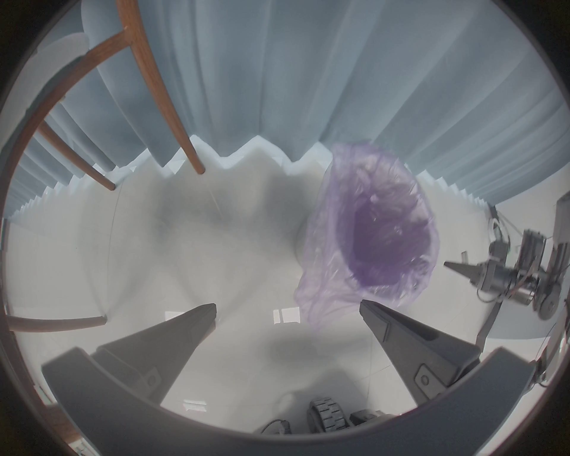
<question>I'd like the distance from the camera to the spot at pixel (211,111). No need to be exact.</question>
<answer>26 centimetres</answer>
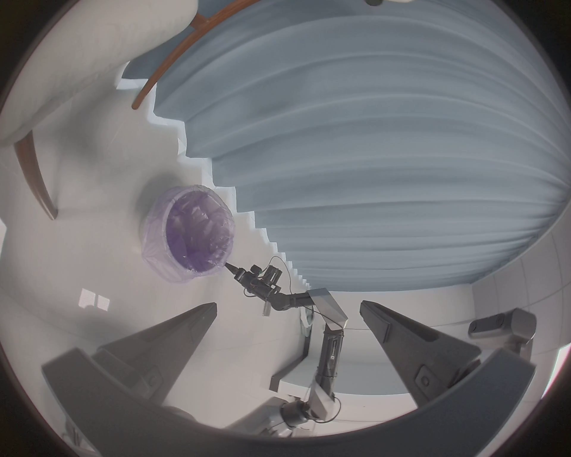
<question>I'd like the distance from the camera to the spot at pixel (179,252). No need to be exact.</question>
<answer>32 centimetres</answer>
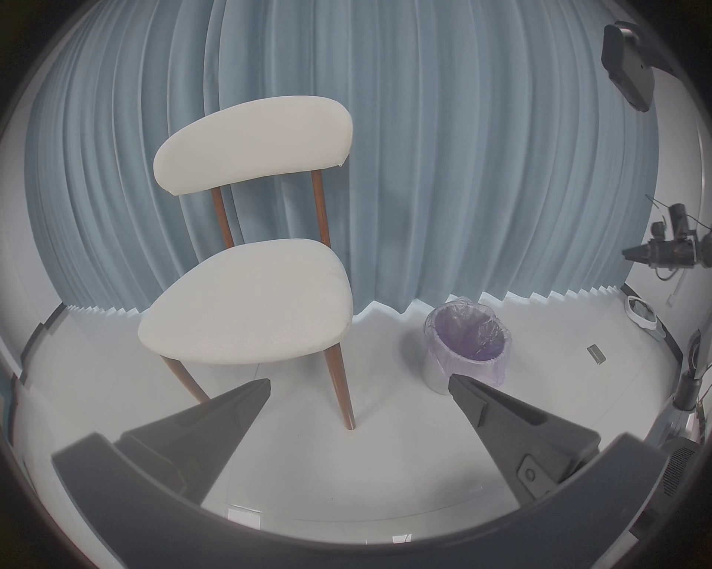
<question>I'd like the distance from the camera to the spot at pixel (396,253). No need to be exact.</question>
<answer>71 centimetres</answer>
